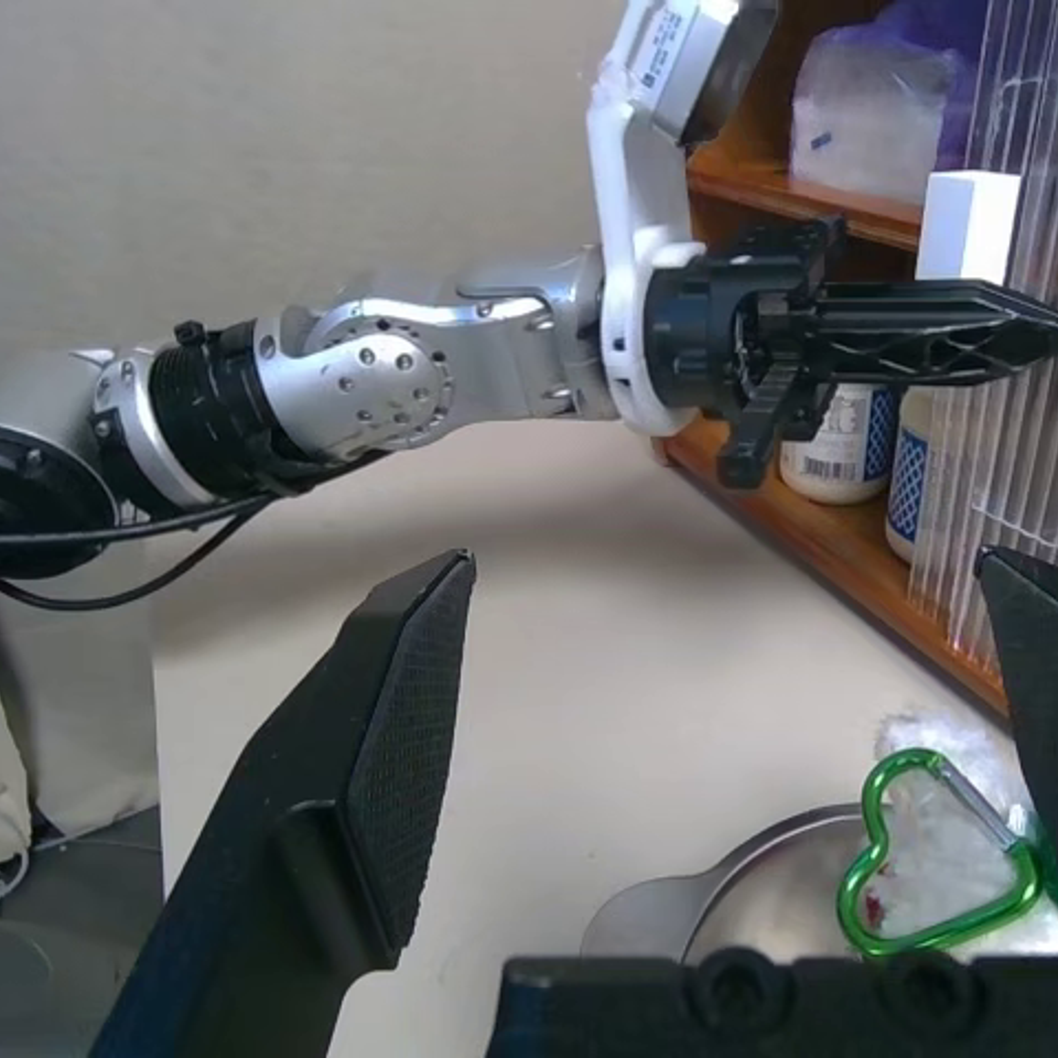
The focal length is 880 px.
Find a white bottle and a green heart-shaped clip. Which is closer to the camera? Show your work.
White bottle: at (836, 468), depth ≈ 39.4 cm
Green heart-shaped clip: at (1023, 893), depth ≈ 17.5 cm
Comparison: 17.5 < 39.4
Closer to the camera: green heart-shaped clip
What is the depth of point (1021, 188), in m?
0.252
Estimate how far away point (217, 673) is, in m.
0.350
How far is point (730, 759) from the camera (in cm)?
31.5
